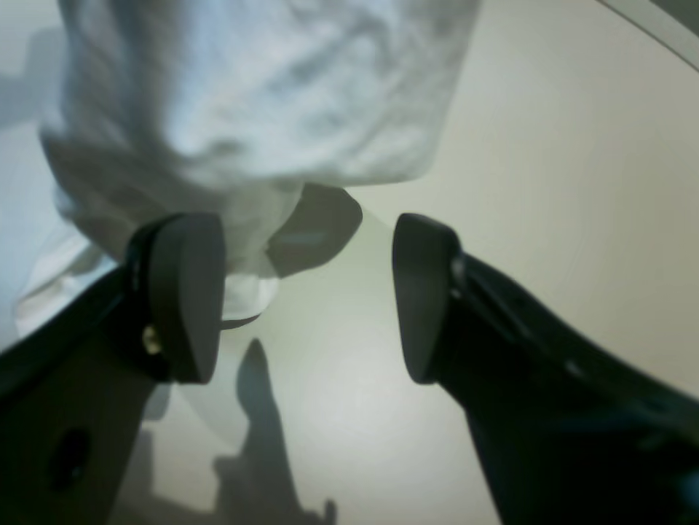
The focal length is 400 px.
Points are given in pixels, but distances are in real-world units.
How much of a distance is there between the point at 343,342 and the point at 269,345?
47 millimetres

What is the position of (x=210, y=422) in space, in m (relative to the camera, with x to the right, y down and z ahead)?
(-0.079, 0.091, 0.223)

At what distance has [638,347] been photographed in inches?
11.83

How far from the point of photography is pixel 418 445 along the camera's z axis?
245mm

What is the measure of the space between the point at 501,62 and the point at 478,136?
9.0cm

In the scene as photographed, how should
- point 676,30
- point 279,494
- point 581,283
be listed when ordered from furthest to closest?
point 676,30
point 581,283
point 279,494

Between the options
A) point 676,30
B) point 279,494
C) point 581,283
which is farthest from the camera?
point 676,30

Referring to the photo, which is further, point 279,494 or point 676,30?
point 676,30

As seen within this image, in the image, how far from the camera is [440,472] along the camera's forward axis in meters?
0.243

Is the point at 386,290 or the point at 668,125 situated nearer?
the point at 386,290

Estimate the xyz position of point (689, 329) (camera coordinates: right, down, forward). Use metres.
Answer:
(0.259, 0.051, 0.316)

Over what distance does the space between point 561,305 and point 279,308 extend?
203 mm

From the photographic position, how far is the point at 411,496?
0.235m

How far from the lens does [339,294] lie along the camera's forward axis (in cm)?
26.4

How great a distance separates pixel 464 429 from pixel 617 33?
0.423m

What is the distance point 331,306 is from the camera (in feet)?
0.854

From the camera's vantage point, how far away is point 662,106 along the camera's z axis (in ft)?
1.291

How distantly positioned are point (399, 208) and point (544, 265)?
118mm

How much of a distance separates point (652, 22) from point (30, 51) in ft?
1.887

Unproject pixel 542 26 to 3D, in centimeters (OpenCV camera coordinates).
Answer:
(18.7, -22.8, 39.5)

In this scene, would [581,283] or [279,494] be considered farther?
[581,283]

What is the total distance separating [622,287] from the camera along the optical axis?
31.5 cm

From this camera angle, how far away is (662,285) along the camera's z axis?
12.76 inches
